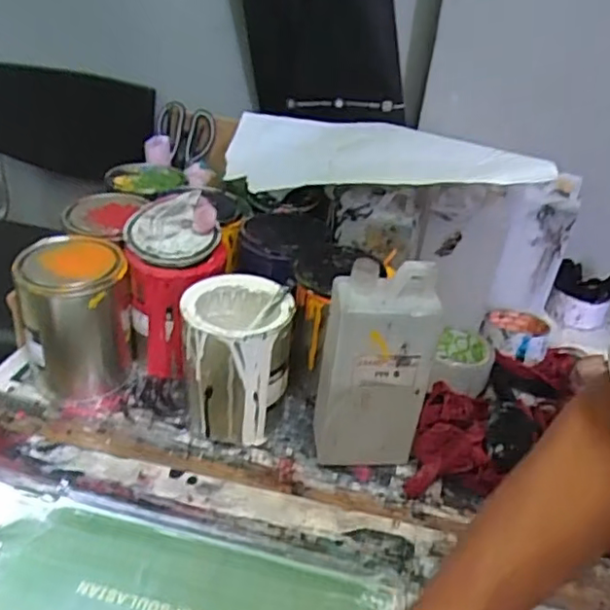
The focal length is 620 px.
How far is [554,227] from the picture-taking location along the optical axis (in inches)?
30.89

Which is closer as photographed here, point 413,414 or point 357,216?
point 413,414

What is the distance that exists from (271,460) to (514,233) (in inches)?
16.13

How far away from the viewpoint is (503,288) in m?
0.83

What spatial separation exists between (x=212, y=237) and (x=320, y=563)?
35.0 centimetres

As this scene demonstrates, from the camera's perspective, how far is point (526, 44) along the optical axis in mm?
807

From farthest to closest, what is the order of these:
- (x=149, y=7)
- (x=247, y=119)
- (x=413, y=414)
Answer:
(x=149, y=7)
(x=247, y=119)
(x=413, y=414)

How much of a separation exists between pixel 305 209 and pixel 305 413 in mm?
254

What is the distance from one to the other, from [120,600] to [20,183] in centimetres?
86.4

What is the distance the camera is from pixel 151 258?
0.65 meters

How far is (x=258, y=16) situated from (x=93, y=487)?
0.82 meters

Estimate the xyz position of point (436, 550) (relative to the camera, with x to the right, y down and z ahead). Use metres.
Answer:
(0.098, 0.183, 0.467)

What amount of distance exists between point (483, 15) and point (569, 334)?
44.8 centimetres

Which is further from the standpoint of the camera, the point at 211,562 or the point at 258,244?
the point at 258,244

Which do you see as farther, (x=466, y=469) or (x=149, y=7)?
(x=149, y=7)

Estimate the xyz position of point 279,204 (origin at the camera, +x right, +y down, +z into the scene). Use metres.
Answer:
(-0.032, -0.126, 0.775)

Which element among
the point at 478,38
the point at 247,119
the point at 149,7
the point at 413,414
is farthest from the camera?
the point at 149,7

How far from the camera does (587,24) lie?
0.79 meters

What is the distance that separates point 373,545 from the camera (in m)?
0.47

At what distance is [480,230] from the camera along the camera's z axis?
0.75 metres

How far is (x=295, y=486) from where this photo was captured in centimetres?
60.6

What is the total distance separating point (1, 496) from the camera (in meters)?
0.55

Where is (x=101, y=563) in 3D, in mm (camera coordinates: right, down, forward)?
(-161, 204, 496)
